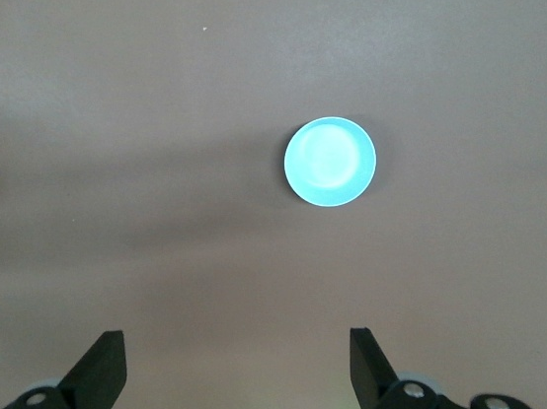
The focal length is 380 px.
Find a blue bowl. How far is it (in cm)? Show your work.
Location: (330, 162)
Edges: (283, 161), (376, 161)
Size in the image = 376 - 283 = 93 px
True size: about 12.3 cm
Distance = focal length * true size / size in the image = 380 * 12.3 / 93 = 50.3 cm
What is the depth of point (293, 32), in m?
0.50
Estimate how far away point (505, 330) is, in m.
0.59
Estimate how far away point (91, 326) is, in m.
0.63
